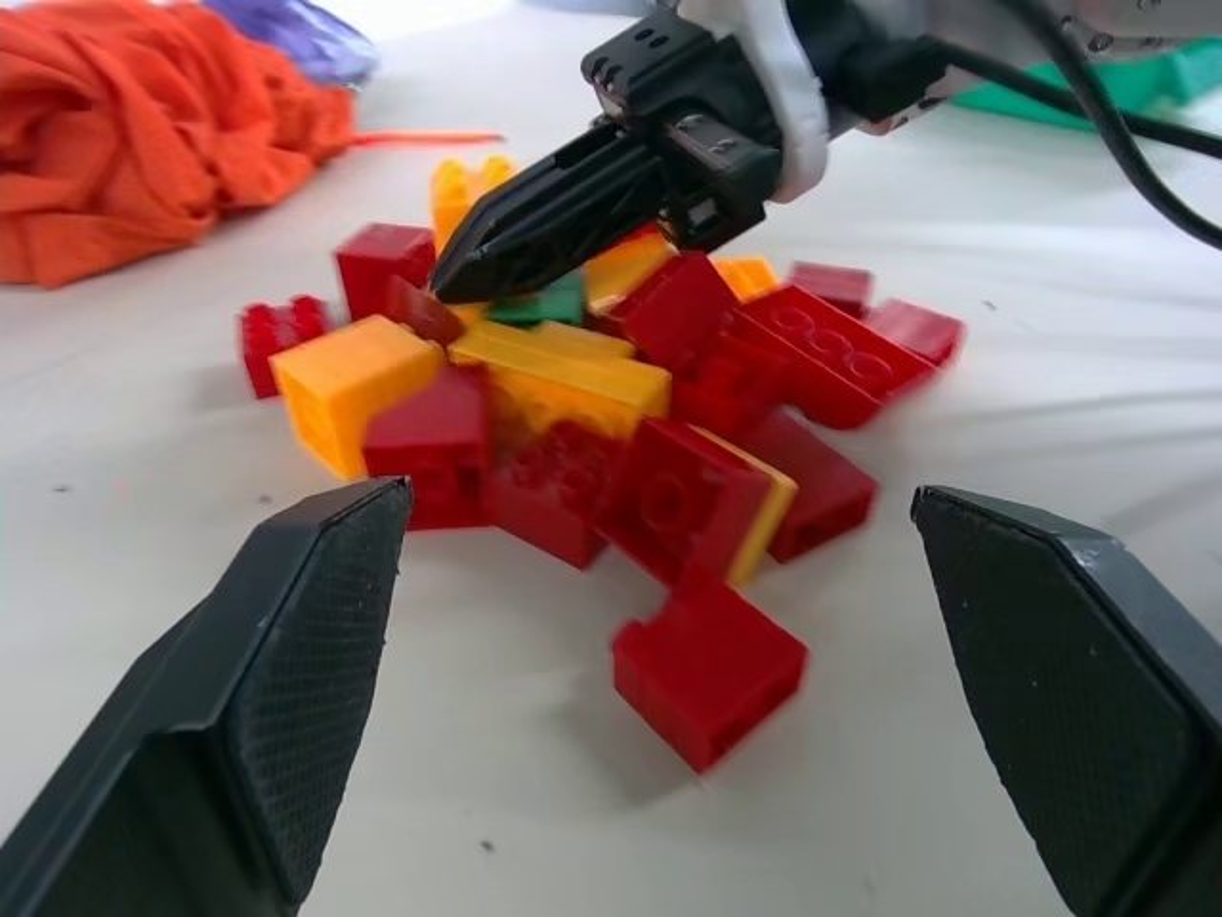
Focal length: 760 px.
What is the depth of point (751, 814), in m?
0.146
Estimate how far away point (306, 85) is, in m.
0.410
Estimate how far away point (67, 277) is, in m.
0.331
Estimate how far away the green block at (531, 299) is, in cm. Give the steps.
Physical span: about 2.7 cm
Opposite edges: (494, 301), (584, 297)
Span in the image = sqrt((584 - 494)^2 + (301 - 297)^2) = 90 px
Depth = focal length * physical span / span in the image = 760 * 2.7 / 90 = 22.8 cm
